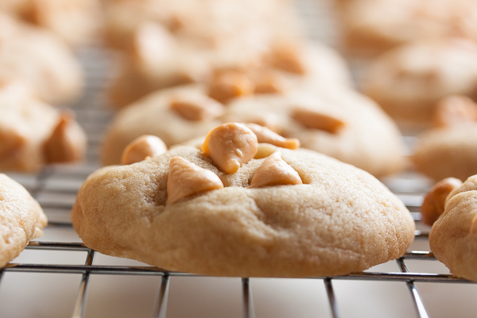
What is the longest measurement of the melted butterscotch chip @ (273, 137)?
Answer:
Roughly 1.1 cm at its longest.
